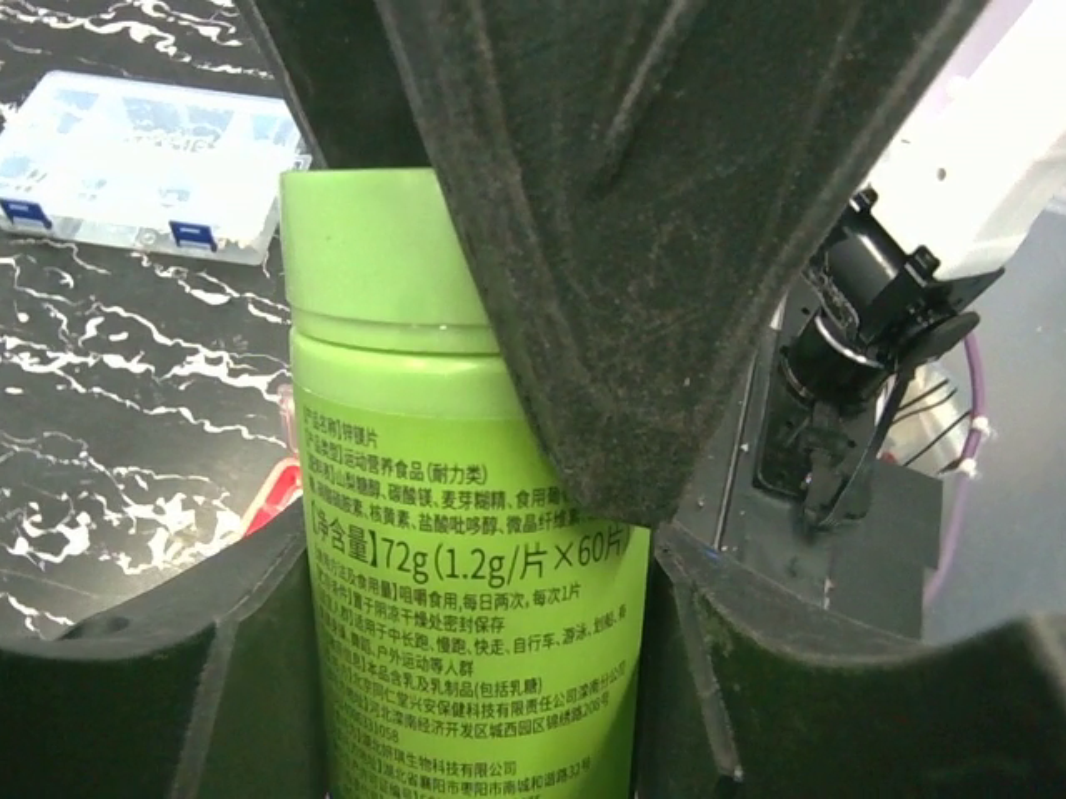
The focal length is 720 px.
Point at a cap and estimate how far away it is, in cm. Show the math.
Position in the image: (380, 290)
Endpoints: (387, 171), (390, 350)
Span in the image = √((390 − 387)² + (350 − 171)²) = 179 px
Real span ≈ 1.8 cm
Depth = focal length × real span / span in the image = 720 × 1.8 / 179 = 7.2 cm
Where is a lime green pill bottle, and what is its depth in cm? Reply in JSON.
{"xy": [478, 586], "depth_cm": 8.0}
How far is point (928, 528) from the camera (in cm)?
43.7
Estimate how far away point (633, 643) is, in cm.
6.6
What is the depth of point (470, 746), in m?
0.086
